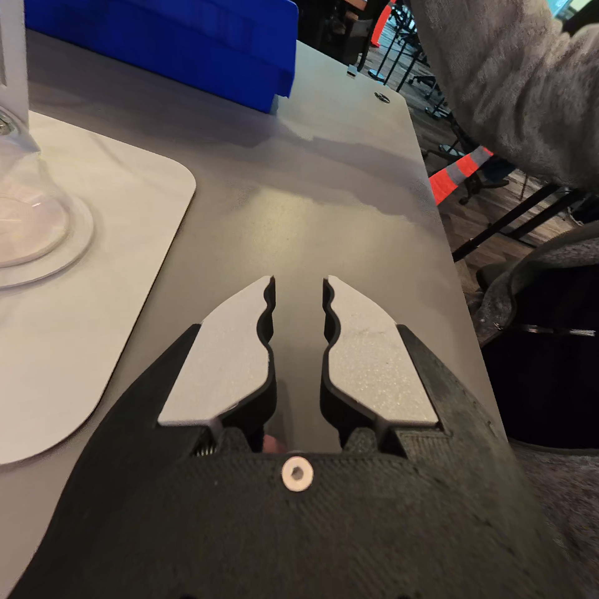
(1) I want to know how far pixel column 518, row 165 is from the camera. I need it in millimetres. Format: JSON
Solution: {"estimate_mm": 321}
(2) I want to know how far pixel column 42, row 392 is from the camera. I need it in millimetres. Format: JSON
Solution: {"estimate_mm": 120}
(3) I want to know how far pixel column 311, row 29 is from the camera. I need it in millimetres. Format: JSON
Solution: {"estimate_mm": 1430}
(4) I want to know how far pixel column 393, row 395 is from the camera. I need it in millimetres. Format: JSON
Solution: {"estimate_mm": 68}
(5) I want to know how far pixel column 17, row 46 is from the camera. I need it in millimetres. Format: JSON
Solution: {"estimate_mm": 132}
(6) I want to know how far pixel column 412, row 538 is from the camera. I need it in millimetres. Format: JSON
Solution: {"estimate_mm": 41}
